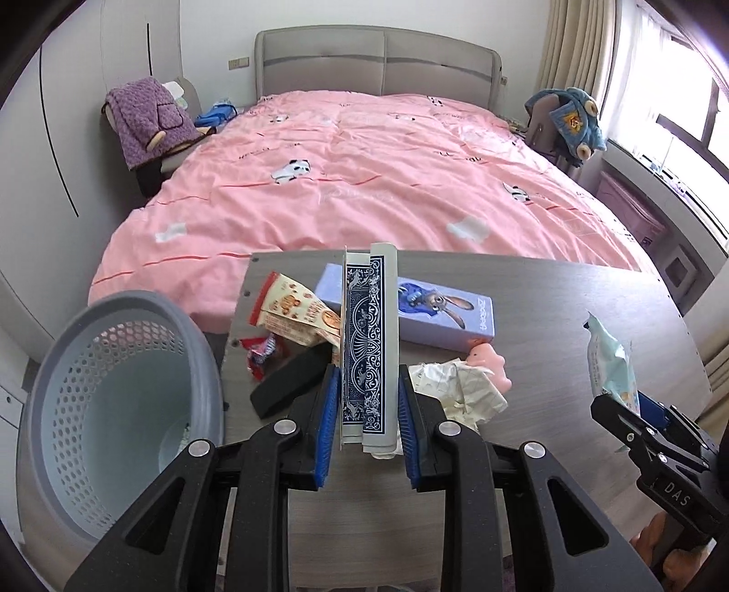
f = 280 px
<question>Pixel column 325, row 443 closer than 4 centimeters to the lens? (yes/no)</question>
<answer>No</answer>
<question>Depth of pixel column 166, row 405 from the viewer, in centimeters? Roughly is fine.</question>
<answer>About 33 centimeters</answer>
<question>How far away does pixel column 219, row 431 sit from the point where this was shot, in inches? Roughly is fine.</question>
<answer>About 7 inches</answer>
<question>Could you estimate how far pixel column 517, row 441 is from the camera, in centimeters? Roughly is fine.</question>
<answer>About 18 centimeters</answer>
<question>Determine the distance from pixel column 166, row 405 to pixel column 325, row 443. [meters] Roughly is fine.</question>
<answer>About 0.40 meters</answer>
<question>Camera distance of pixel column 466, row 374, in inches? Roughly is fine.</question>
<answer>About 7 inches</answer>
